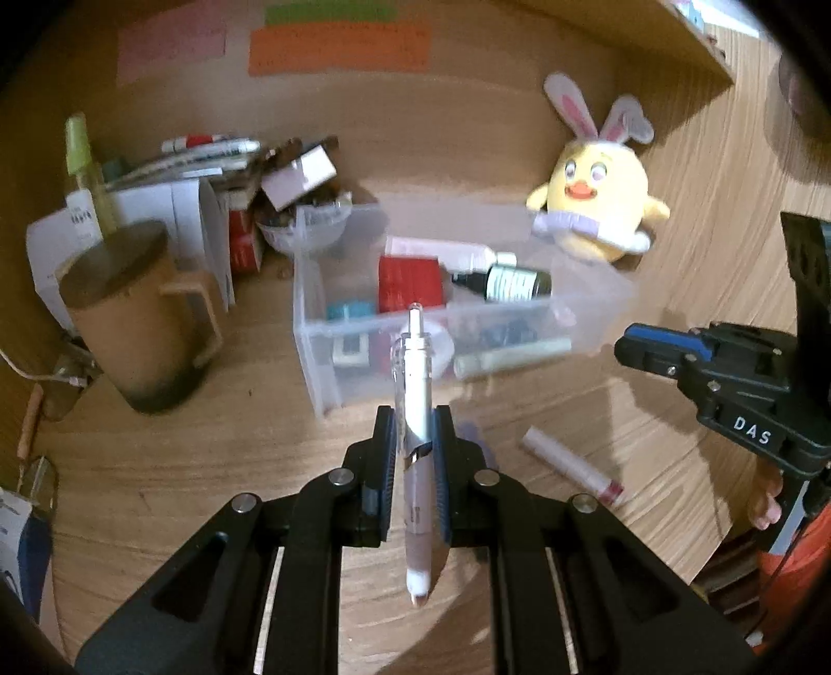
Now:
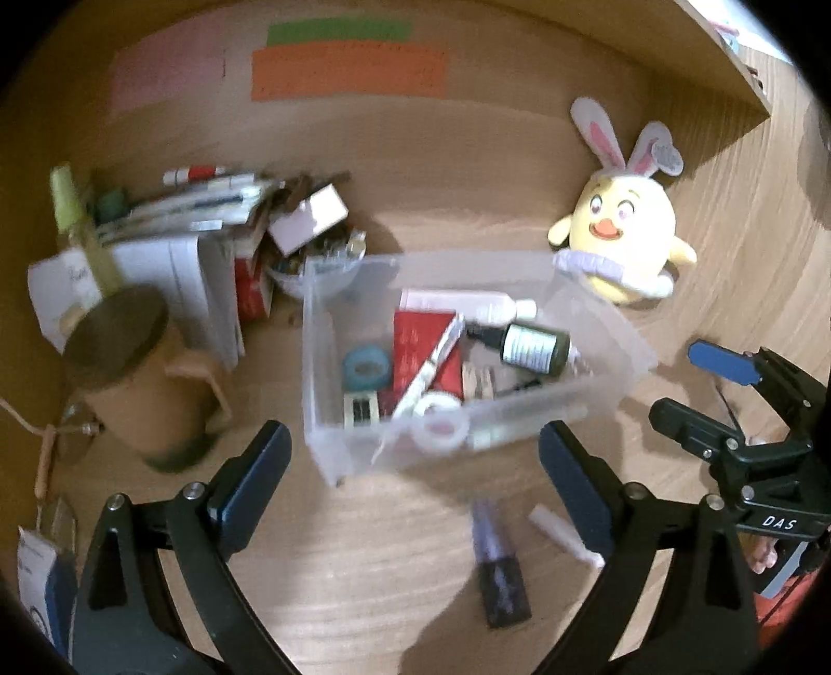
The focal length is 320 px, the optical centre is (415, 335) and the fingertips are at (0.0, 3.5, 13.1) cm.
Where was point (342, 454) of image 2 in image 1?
[329, 377]
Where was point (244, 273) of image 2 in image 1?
[238, 226]
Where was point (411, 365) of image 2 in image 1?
[397, 301]
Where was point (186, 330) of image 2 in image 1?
[181, 267]
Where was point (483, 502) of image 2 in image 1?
[472, 428]
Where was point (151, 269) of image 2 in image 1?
[152, 210]
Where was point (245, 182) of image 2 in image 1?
[241, 143]
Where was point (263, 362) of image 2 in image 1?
[253, 310]
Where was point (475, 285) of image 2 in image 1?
[457, 239]
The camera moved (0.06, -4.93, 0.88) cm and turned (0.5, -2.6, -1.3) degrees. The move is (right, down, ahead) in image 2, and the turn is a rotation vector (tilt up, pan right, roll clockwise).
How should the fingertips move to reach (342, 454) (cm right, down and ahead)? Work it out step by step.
In image 1: (329, 377)
Lens distortion: too large to triangulate
Estimated depth: about 16.1 cm
Right of the camera: about -3.9 cm
Down from the camera: about 6.4 cm
From the fingertips = (right, down, depth) - fingertips = (-3.9, 6.4, 16.1) - (0.0, 3.5, 13.1) = (-3.9, 2.9, 3.0) cm
Would the fingertips close on that exact spot? no
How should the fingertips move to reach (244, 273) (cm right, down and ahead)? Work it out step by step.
In image 1: (238, 226)
Lens distortion: too large to triangulate
Estimated depth: about 25.2 cm
Right of the camera: about -15.2 cm
Down from the camera: about -5.5 cm
From the fingertips = (right, down, depth) - fingertips = (-15.2, -5.5, 25.2) - (0.0, 3.5, 13.1) = (-15.2, -9.0, 12.1) cm
Would the fingertips close on that exact spot? no
